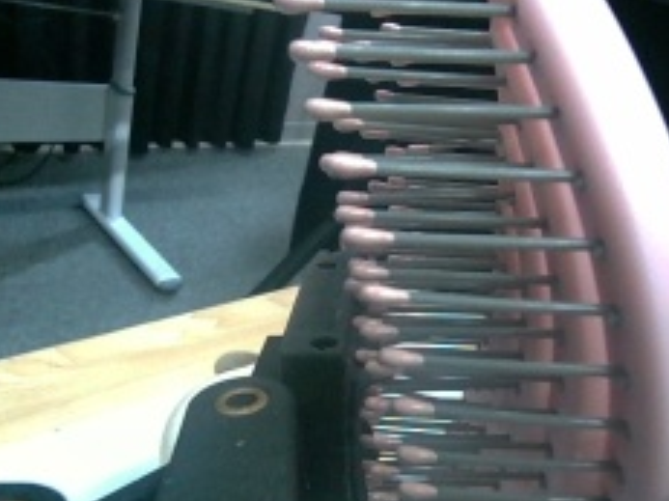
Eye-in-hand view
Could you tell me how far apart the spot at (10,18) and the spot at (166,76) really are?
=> 61 centimeters
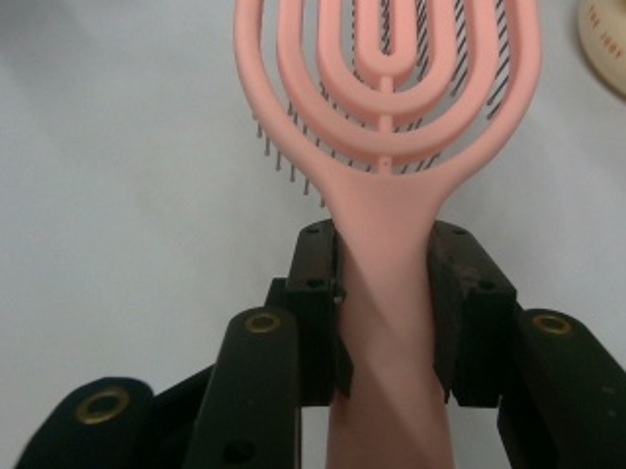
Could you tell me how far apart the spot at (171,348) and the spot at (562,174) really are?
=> 19 centimeters
